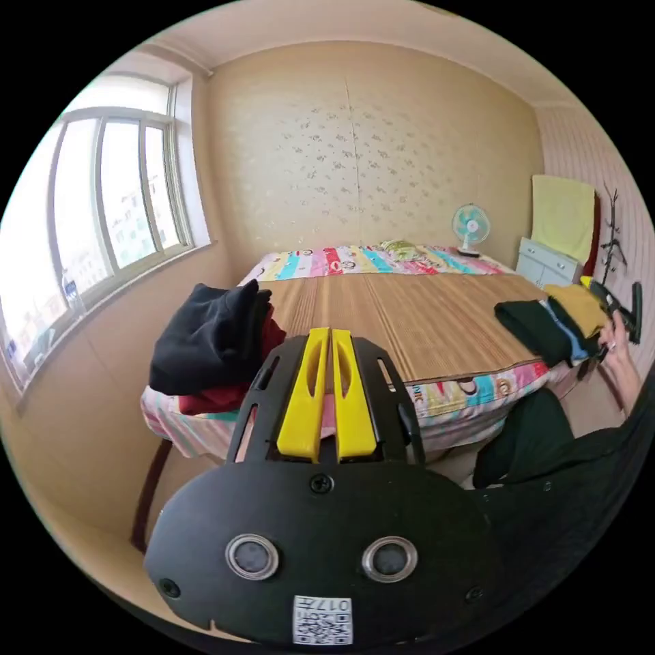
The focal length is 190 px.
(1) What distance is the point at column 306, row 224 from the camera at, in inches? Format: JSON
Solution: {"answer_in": 96.2}
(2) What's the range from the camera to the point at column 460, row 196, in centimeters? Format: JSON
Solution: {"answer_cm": 213.5}
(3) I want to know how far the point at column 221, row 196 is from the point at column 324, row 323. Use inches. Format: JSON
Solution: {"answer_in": 104.5}
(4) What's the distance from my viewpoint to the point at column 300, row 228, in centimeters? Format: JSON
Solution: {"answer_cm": 247.0}
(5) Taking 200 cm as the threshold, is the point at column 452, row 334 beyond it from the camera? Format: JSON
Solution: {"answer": false}
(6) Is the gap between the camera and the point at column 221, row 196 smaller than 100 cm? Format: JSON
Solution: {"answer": false}
